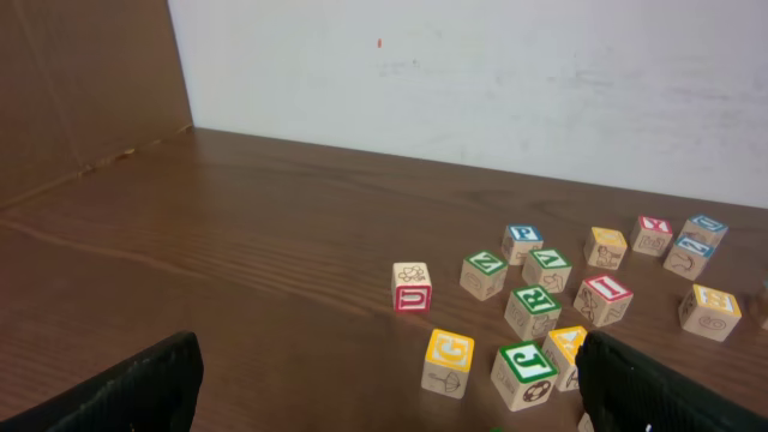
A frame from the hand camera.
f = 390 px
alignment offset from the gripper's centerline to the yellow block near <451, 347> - right by 45 millimeters and down by 125 millimeters
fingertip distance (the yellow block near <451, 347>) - 186 millimeters
